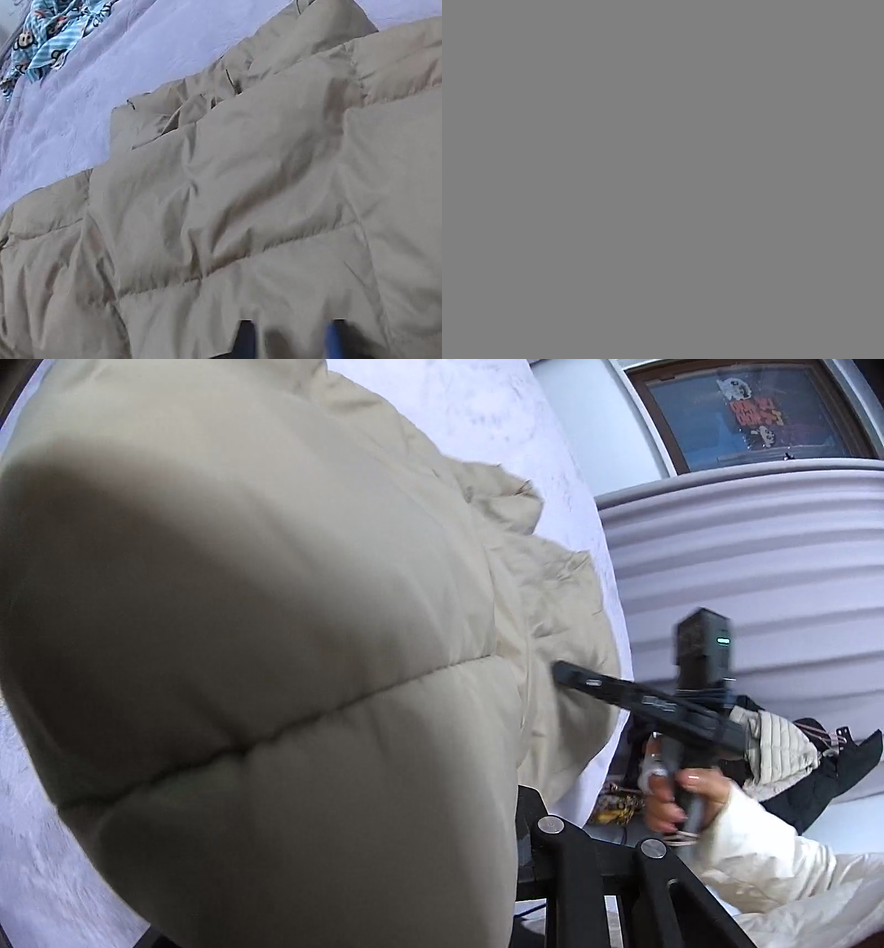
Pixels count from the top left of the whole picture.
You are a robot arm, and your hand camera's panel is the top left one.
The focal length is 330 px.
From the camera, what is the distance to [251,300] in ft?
0.46

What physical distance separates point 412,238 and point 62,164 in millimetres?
454

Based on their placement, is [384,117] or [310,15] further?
[310,15]

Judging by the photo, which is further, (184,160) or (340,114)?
(184,160)

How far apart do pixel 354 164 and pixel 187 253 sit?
9.5cm

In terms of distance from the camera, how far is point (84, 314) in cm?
18.7

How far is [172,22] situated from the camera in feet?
1.35

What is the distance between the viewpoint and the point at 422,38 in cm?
15.6

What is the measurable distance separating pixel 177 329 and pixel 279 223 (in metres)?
0.07

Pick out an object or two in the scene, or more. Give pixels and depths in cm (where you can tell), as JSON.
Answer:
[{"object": "blue monkey-print garment", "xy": [67, 12]}, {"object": "large beige puffer coat", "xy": [351, 184], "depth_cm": 14.0}]

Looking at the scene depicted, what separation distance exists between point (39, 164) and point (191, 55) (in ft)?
1.06

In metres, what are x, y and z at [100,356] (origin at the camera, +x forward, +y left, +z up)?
(0.173, 0.081, -0.104)

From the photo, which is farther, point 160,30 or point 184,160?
point 160,30

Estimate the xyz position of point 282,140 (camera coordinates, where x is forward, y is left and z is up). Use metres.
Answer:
(0.167, -0.031, 0.021)

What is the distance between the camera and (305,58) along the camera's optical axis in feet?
0.60

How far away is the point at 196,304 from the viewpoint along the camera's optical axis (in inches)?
6.10

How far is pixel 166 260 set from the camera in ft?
0.57

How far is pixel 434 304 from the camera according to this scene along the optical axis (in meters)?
0.10
